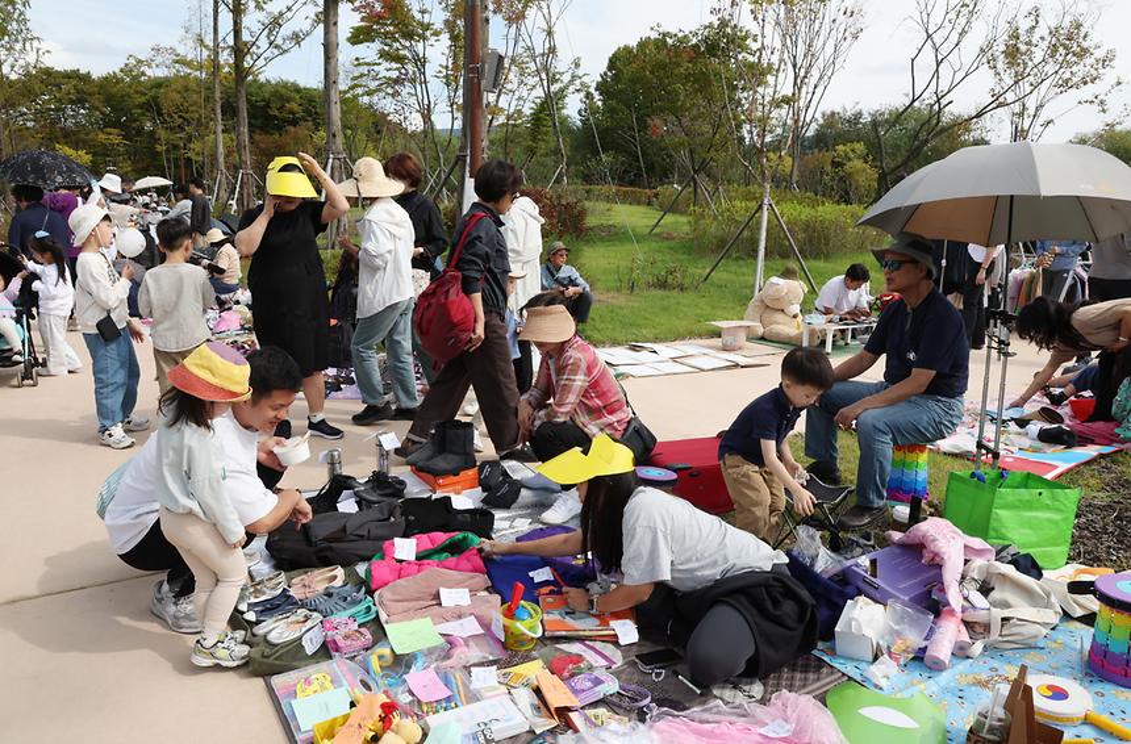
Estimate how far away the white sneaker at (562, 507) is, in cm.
410.9
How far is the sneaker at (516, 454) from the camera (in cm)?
504.7
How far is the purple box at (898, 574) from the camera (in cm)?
324.8
